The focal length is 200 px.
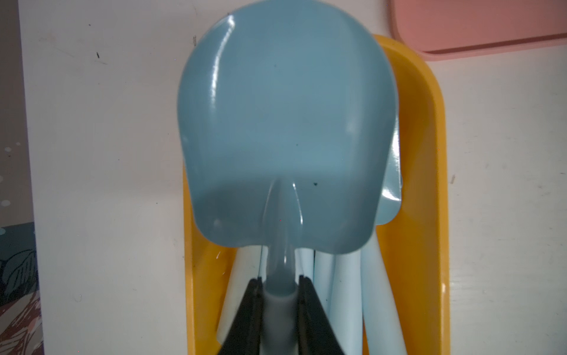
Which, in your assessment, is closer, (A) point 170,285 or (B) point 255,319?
(B) point 255,319

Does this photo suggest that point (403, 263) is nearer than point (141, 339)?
Yes

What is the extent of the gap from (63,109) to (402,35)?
1.149ft

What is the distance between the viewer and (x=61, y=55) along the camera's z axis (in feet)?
0.71

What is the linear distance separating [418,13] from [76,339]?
460 millimetres

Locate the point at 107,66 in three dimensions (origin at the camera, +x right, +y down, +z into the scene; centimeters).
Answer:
(-18.4, -10.6, 21.1)

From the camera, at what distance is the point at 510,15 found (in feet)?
0.55

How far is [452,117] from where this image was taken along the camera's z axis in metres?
0.18

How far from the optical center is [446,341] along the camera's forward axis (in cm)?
11.6

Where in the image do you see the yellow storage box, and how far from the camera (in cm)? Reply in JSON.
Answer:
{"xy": [430, 123], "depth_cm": 12.1}

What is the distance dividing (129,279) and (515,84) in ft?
1.33

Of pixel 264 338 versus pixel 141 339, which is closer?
pixel 264 338

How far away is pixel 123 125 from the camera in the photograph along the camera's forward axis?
8.25 inches

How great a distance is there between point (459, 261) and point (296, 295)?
0.19 metres

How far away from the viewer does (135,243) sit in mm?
209

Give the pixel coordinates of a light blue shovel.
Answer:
[286, 123]

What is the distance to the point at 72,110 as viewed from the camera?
216 millimetres

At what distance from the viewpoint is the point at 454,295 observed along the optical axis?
17.8 cm

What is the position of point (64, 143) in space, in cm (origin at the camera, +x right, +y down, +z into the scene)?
(-23.6, -3.0, 21.7)
